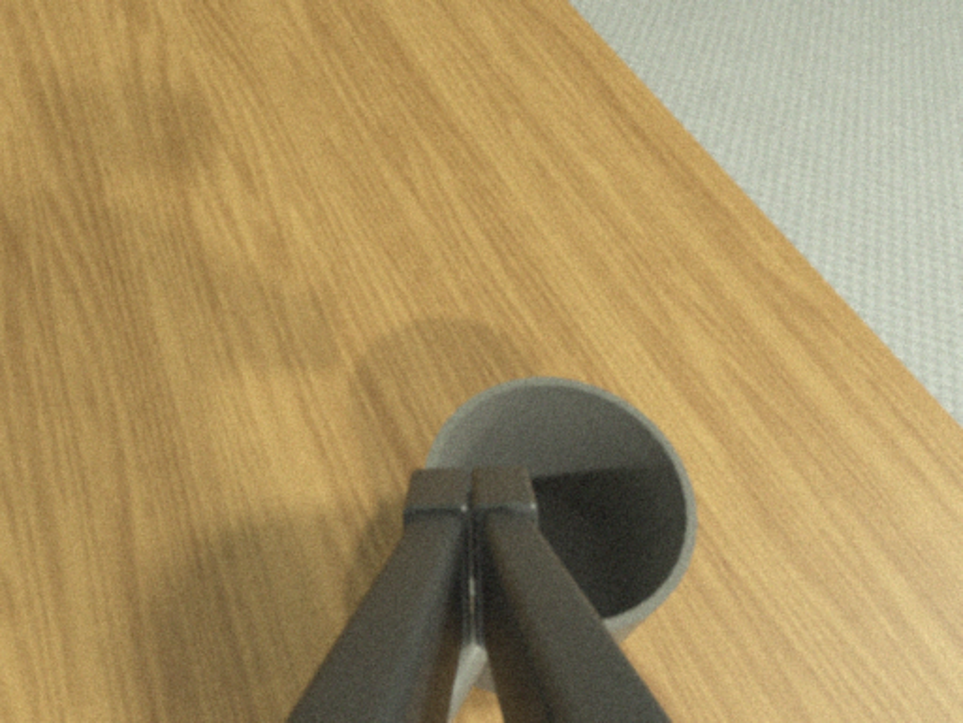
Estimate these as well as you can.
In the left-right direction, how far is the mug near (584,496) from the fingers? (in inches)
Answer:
Around 1.7 in right.
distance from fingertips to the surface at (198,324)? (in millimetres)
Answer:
Estimated at 226 mm.
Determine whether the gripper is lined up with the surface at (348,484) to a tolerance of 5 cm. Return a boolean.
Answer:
False
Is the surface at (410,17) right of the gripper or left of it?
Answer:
Looks like left.
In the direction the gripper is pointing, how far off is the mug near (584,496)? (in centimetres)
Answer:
13.5 cm ahead.
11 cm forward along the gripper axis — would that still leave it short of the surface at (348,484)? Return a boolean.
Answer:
True
